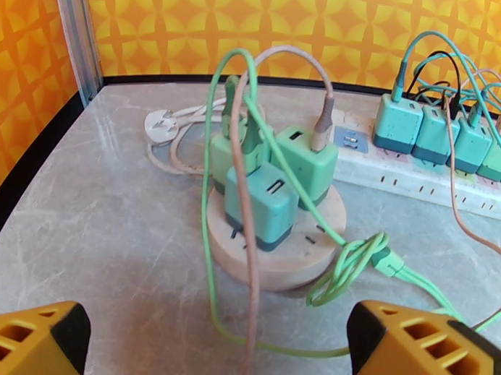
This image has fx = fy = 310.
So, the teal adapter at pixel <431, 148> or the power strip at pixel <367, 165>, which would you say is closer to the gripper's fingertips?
power strip
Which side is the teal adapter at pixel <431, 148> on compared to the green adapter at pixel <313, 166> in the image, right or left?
right
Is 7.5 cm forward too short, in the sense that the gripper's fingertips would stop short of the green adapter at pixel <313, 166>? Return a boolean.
True
